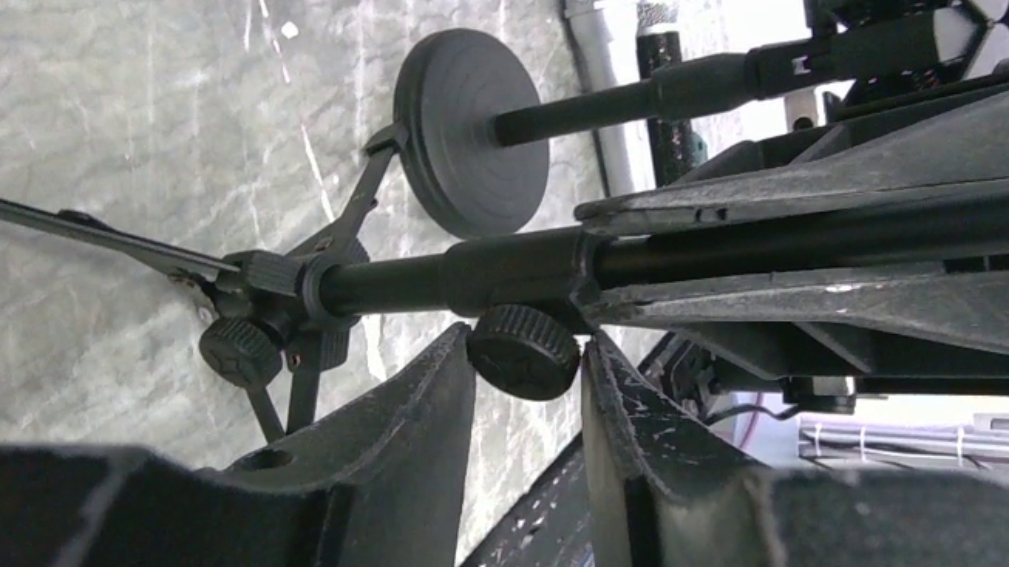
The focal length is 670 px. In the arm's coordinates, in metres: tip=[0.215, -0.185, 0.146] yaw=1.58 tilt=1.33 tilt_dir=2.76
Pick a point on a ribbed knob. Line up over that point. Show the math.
Ribbed knob: at (523, 353)
Where the gripper would land: (528, 338)
Error right in the image ≈ -0.018 m
Error up in the image ≈ -0.005 m
Image right, in the arm's axes = (cos(yaw), sin(yaw)) = (cos(1.58), sin(1.58)) = (-0.009, 1.000)
Image up, in the arm's axes = (-sin(yaw), cos(yaw)) = (-1.000, -0.009)
Move = error right · image right + error up · image up = -0.018 · (-0.009, 1.000) + (-0.005) · (-1.000, -0.009) = (0.005, -0.018) m
Target = tip + move = (0.215, -0.185) + (0.005, -0.018) = (0.220, -0.203) m
Distance to move = √(0.005² + (-0.018)²) = 0.019 m
Lined up already (within 0.02 m)? 0.019 < 0.02, so yes
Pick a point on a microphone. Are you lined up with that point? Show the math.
Microphone: at (600, 0)
Where the gripper would land: (528, 338)
Error right in the image ≈ 0.202 m
Error up in the image ≈ 0.237 m
Image right, in the arm's axes = (cos(yaw), sin(yaw)) = (cos(1.58), sin(1.58)) = (-0.009, 1.000)
Image up, in the arm's axes = (-sin(yaw), cos(yaw)) = (-1.000, -0.009)
Move = error right · image right + error up · image up = 0.202 · (-0.009, 1.000) + 0.237 · (-1.000, -0.009) = (-0.239, 0.200) m
Target = tip + move = (0.215, -0.185) + (-0.239, 0.200) = (-0.024, 0.015) m
Distance to move = √((-0.239)² + 0.200²) = 0.312 m
Lined up (within 0.02 m)? 0.312 ≥ 0.02, so no
